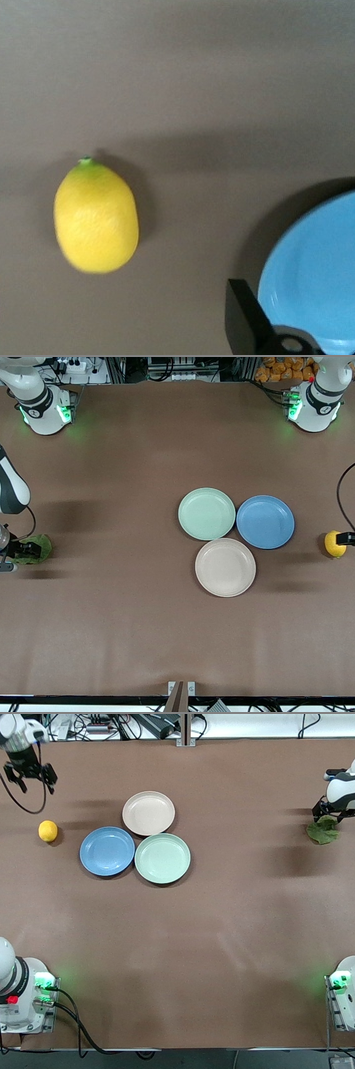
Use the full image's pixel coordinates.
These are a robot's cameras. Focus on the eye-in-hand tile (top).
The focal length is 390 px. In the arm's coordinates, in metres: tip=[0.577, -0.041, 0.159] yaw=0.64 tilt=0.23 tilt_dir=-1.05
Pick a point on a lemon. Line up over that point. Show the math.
Lemon: at (96, 218)
Going straight down, the gripper lands at: (127, 178)
Error right in the picture ≈ -0.020 m
Error up in the picture ≈ -0.016 m
Picture right, in the arm's axes = (cos(yaw), sin(yaw)) = (cos(0.64), sin(0.64)) = (0.802, 0.597)
Picture up, in the arm's axes = (-sin(yaw), cos(yaw)) = (-0.597, 0.802)
Move = error right · picture right + error up · picture up = -0.020 · (0.802, 0.597) + (-0.016) · (-0.597, 0.802) = (-0.006, -0.025) m
Target = tip + move = (0.577, -0.041) + (-0.006, -0.025) = (0.571, -0.066) m
Distance to move = √((-0.006)² + (-0.025)²) = 0.026 m
Lined up before the move (within 0.02 m)? 0.026 ≥ 0.02, so no
